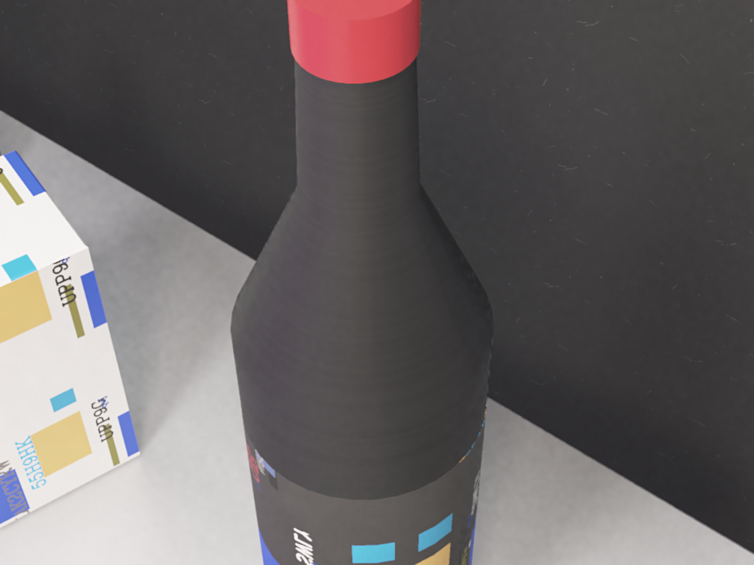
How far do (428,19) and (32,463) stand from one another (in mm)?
300

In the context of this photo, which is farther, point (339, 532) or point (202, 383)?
point (202, 383)

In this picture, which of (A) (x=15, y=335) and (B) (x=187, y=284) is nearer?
(A) (x=15, y=335)

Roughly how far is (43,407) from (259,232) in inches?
15.65

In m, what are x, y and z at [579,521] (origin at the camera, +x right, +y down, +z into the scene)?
(0.086, 0.101, 0.533)

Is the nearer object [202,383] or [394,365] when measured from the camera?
[394,365]

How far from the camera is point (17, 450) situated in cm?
50.7

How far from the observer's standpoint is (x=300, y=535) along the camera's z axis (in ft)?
1.28

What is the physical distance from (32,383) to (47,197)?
7.3cm

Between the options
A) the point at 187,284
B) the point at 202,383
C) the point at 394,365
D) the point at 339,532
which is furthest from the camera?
the point at 187,284

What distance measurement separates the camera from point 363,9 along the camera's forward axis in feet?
0.89

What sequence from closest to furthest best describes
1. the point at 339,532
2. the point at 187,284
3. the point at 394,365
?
the point at 394,365, the point at 339,532, the point at 187,284

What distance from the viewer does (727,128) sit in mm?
569

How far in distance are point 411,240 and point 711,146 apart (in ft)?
0.99

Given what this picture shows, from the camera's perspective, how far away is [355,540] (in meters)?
0.38

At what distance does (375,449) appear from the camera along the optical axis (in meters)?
0.35

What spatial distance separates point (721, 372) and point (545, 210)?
0.419 feet

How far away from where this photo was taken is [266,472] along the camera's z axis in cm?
37.8

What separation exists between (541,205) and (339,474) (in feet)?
1.16

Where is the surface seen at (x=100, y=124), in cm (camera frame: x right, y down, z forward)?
(-20.6, -11.8, 93.8)

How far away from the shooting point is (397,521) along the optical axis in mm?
376

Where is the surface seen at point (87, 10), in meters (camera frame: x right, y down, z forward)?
(-0.196, -0.184, 0.853)

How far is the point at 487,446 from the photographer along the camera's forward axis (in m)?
0.56
